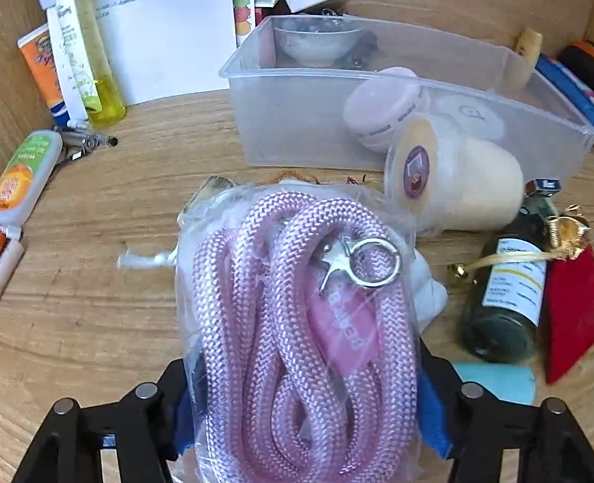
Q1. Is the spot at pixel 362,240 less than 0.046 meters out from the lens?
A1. Nope.

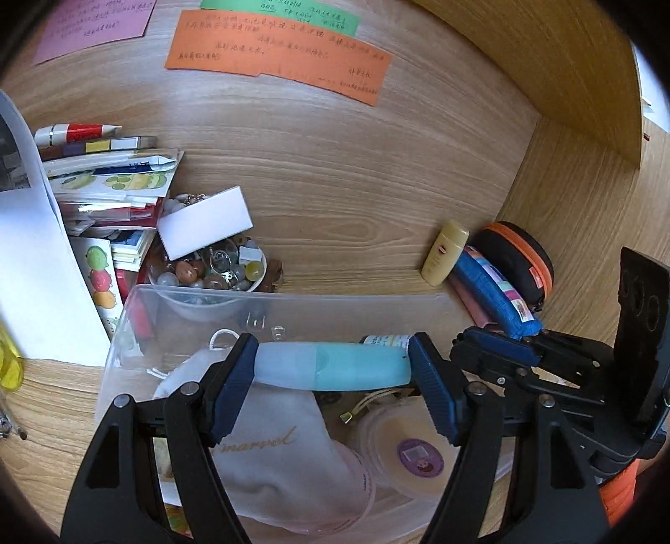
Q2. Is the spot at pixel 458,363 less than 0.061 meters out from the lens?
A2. Nope.

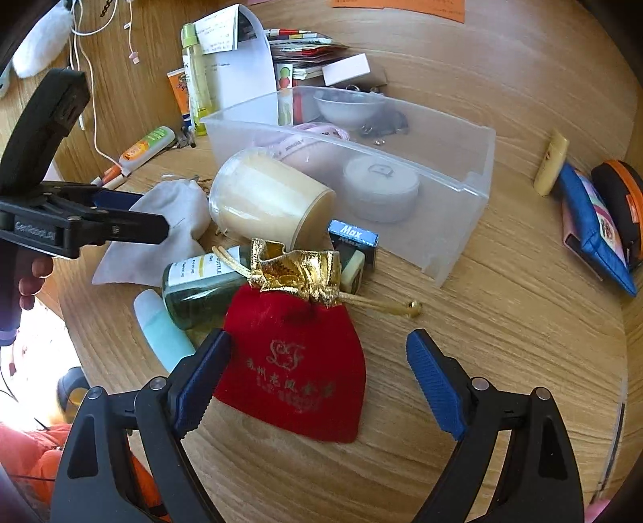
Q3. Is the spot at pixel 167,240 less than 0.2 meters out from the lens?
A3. Yep.

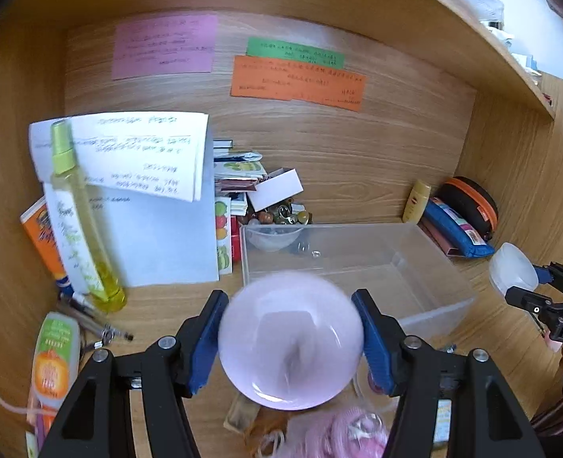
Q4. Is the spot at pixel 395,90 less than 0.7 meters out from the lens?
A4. Yep.

